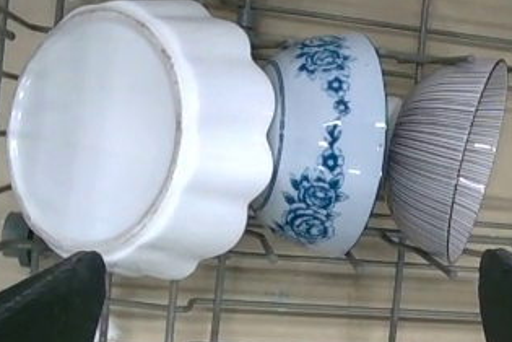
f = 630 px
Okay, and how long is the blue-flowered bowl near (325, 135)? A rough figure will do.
0.10 m.
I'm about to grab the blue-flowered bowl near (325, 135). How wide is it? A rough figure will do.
0.05 m.
